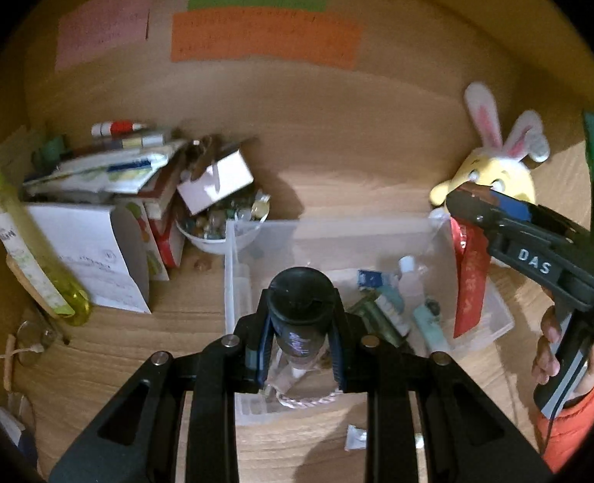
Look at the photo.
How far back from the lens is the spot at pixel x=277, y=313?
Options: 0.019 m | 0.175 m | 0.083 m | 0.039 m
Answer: 0.083 m
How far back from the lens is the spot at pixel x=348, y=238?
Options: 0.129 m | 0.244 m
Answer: 0.244 m
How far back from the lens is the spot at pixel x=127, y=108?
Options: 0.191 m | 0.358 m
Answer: 0.191 m
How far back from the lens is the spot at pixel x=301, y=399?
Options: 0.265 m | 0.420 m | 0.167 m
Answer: 0.167 m
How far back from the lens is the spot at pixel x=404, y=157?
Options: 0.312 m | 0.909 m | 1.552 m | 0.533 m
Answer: 0.312 m
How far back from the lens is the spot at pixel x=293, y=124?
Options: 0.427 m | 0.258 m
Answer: 0.258 m
